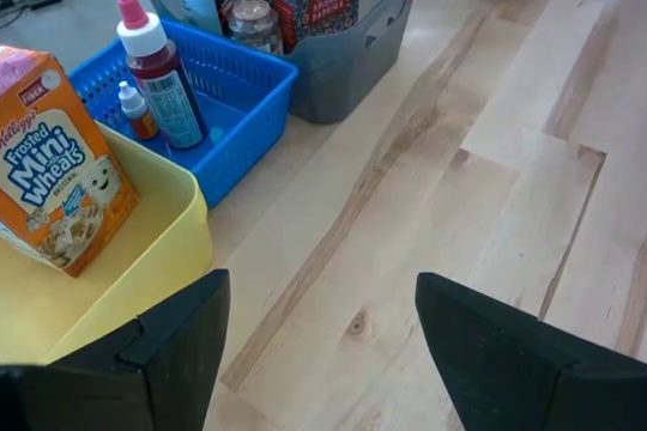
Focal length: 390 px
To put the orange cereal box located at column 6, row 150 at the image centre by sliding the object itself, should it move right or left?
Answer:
Right
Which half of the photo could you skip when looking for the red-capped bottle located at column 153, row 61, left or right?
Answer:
Right
